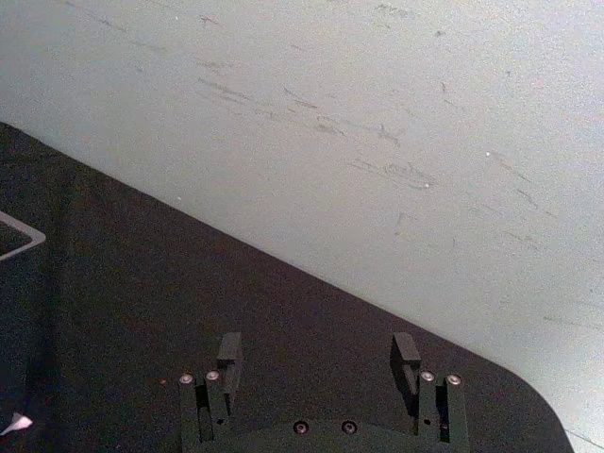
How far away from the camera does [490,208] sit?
37.7 cm

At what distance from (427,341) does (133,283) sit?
0.31 meters

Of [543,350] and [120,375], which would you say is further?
[543,350]

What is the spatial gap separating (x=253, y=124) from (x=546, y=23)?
285 mm

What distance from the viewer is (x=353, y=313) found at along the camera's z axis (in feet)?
1.34

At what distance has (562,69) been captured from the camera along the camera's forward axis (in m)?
0.32

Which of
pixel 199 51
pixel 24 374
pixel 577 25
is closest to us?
pixel 24 374

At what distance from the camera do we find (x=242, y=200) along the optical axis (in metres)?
0.45

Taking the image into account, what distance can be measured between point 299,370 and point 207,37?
348 millimetres

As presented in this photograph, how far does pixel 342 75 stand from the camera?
0.37m

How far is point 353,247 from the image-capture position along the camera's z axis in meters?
0.43

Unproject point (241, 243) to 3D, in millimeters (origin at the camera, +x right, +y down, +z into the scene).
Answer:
(-71, 20, 449)

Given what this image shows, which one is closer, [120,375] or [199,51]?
[120,375]

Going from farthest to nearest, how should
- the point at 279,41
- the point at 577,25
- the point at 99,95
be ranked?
the point at 99,95 > the point at 279,41 > the point at 577,25

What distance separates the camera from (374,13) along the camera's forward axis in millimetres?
343

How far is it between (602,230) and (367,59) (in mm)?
282

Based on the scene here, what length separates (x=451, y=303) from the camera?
0.43 m

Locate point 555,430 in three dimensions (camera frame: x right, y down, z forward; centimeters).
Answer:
(26.0, 20.7, 37.4)

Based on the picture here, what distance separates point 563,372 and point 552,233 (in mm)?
175

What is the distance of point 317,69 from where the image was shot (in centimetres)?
37.4

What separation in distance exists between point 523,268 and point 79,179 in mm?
515

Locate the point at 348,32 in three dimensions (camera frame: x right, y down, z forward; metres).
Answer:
(0.047, -0.186, 0.354)

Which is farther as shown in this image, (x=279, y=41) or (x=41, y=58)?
(x=41, y=58)
